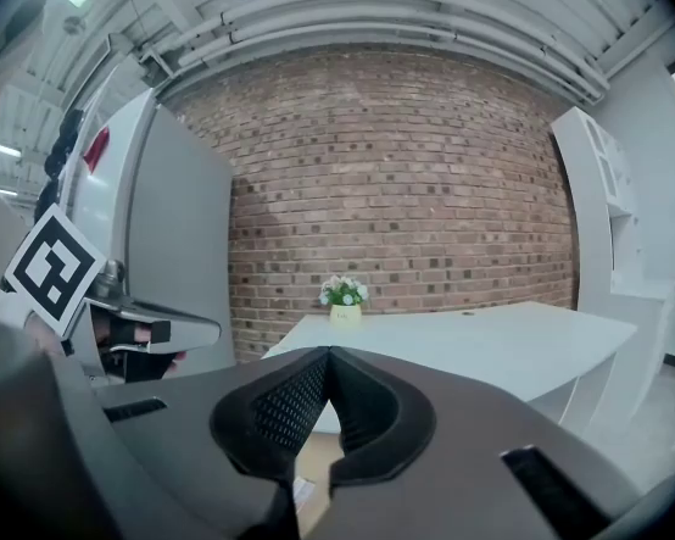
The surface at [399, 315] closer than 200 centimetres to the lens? Yes.
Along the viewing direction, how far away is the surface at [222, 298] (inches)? 30.0 inches.
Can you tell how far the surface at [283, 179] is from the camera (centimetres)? 81.7 centimetres.
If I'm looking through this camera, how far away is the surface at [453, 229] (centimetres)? 77.4 centimetres.
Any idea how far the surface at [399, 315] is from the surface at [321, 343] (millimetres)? 417 millimetres.
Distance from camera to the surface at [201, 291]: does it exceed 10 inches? Yes.
